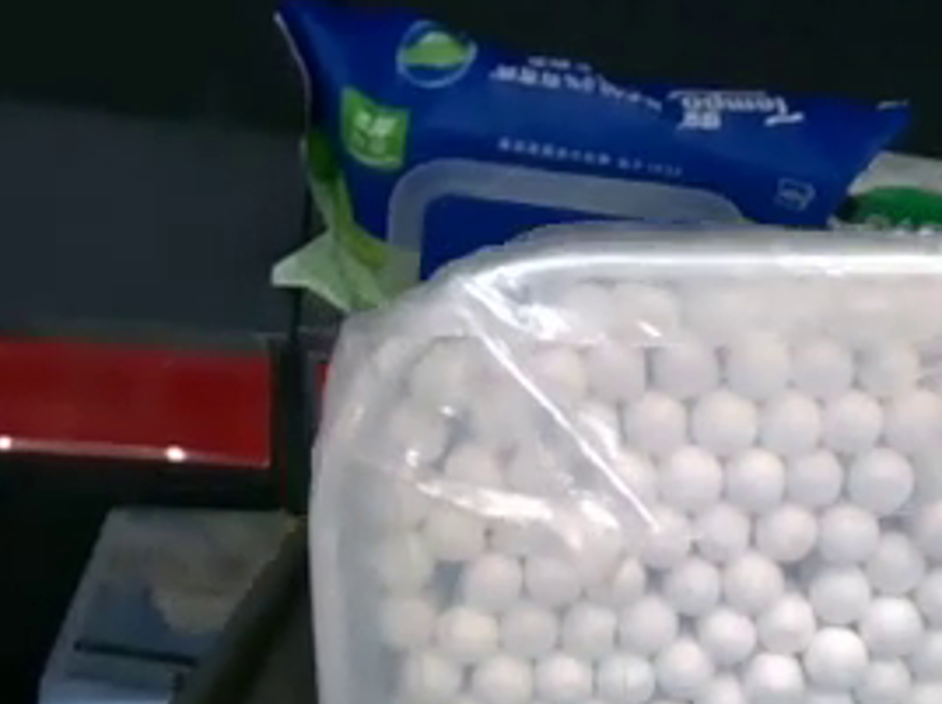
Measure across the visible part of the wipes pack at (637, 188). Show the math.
True size ≈ 17.1 cm
Edge pixels: (305, 151), (831, 210)
Size in the image = √((831 − 305)² + (210 − 151)²) = 529 px
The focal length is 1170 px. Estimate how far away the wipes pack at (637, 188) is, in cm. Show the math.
Distance from the camera = focal length × true size ÷ size in the image = 1170 × 17.1 ÷ 529 = 37.8 cm
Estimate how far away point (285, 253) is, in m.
0.447
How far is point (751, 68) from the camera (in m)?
0.646
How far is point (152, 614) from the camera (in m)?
0.768
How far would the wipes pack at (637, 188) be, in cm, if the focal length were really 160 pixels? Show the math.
Distance from the camera = focal length × true size ÷ size in the image = 160 × 17.1 ÷ 529 = 5.2 cm
